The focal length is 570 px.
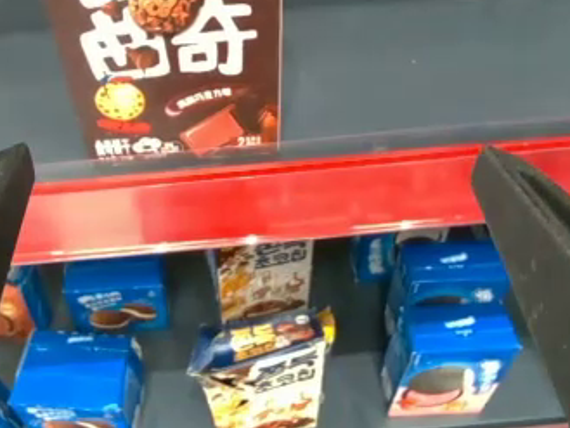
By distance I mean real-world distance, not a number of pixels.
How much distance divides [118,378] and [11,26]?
33.8 cm

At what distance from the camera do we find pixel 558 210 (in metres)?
0.11

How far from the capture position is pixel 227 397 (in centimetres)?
50.1

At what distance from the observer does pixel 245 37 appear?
22.7 cm

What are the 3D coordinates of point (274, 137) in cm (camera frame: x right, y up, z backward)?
(-0.6, 3.6, -26.8)

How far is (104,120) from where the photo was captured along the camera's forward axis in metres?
0.24

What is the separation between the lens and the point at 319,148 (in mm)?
268

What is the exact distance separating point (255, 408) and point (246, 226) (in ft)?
1.01

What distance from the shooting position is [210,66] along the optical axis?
23.4 cm

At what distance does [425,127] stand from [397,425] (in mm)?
410

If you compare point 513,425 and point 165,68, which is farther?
point 513,425

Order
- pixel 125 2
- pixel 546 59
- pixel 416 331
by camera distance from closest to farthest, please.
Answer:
pixel 125 2 < pixel 546 59 < pixel 416 331

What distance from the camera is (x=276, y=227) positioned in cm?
27.7

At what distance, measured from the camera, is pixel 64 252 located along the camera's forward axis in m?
0.27

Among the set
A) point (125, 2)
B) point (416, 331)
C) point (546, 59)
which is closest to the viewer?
point (125, 2)

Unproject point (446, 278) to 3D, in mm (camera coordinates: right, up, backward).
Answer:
(150, -60, -562)

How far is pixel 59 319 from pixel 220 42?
519mm

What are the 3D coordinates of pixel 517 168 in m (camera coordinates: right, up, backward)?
(0.045, 0.009, -0.119)

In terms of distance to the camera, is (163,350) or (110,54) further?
(163,350)

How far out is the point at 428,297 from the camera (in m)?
0.56

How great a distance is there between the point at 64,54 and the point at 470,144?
0.18 metres

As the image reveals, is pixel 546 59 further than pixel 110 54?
Yes

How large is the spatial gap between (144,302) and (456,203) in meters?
0.41
